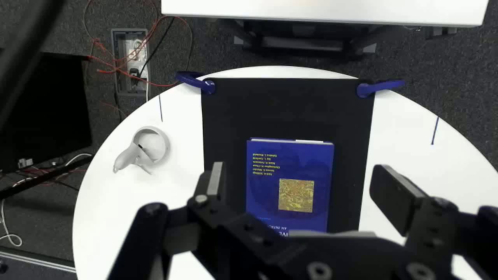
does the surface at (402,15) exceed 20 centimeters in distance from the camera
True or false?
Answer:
True.
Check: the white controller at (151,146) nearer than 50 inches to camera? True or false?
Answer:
True.
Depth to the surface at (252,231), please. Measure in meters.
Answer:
0.089 meters.
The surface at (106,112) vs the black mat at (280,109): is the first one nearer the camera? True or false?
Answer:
False.
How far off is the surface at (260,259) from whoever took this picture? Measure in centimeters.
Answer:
7.7 centimeters.
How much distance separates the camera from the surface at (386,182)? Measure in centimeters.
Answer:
14.4 centimeters.
